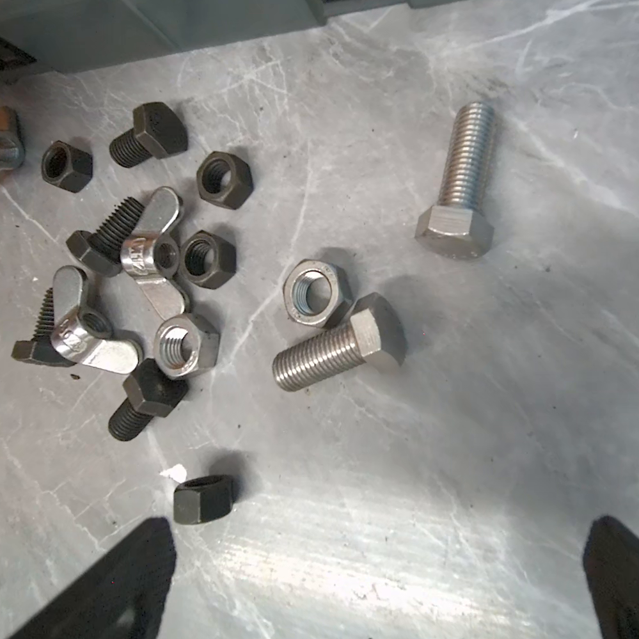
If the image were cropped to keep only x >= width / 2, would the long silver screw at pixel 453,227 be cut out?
no
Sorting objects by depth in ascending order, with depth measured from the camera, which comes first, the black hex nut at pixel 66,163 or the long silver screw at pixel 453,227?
the long silver screw
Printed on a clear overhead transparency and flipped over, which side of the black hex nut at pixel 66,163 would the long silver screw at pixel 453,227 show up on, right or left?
left
